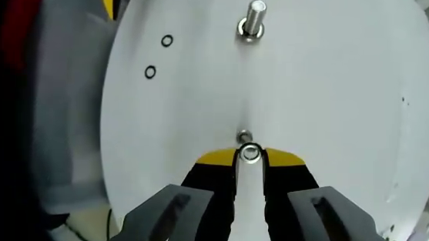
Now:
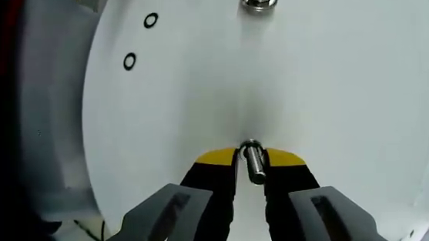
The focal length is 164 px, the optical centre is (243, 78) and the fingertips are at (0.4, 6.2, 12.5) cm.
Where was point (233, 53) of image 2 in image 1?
[231, 71]
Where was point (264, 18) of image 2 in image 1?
[254, 45]
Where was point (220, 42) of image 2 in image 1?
[222, 63]
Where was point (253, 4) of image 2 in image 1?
[245, 35]
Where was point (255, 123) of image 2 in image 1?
[248, 126]
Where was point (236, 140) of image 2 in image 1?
[234, 141]
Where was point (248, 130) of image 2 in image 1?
[243, 132]
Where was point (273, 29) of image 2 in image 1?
[262, 52]
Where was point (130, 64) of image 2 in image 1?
[150, 75]
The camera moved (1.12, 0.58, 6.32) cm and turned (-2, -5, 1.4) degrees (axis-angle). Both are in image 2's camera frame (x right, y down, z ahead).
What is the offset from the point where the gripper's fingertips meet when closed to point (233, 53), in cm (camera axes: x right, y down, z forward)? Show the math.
Match in image 1: (231, 71)
Lens distortion: small
Corrected for the turn = (231, 71) rotated by (2, 5, -1.4) degrees = (245, 65)
Shift in x = 245 - 233 = 12 px
Pixels from centre = 245 - 243 = 2 px
Depth = (focal length * move right - pixels from centre * move ahead) / shift = (164 * 1.12 - 2 * 6.32) / 12 = (183.68 - 12.64) / 12 = 171.04 / 12 = 14.3 cm
Right of the camera = (x - centre x) * depth / focal length = (233 - 243) * 14.3 / 164 = -0.9 cm
Down from the camera = (y - centre y) * depth / focal length = (53 - 78) * 14.3 / 164 = -2.2 cm
From the fingertips = (right, down, depth) - fingertips = (-0.9, -2.2, 14.3) - (0.4, 6.2, 12.5) = (-1.3, -8.4, 1.8) cm
If I closed now, would that point be between the fingertips? no
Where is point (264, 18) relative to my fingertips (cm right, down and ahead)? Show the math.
Match in image 1: (254, 45)
Lens distortion: too large to triangulate
Depth by eye ~ 15.2 cm
Right of the camera ~ 2.1 cm
Down from the camera ~ -5.9 cm
From the fingertips = (right, down, depth) - fingertips = (2.1, -5.9, 15.2) - (0.4, 6.2, 12.5) = (1.7, -12.1, 2.7) cm
If I closed now, would that point be between the fingertips? no
